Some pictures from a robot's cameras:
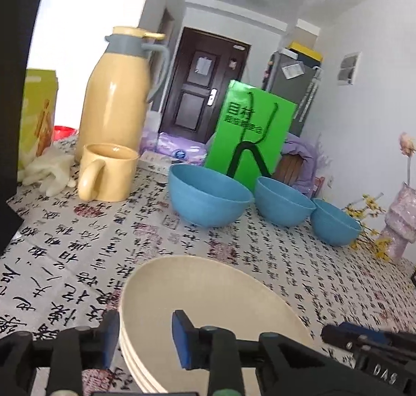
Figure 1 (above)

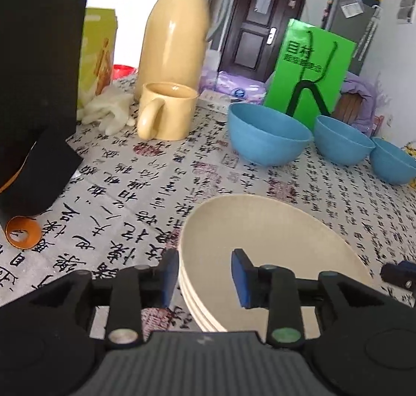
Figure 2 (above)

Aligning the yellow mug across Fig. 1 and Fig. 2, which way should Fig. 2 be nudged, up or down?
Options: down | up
down
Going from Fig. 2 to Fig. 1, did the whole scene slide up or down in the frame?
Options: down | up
down
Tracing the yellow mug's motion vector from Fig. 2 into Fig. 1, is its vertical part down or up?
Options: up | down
down
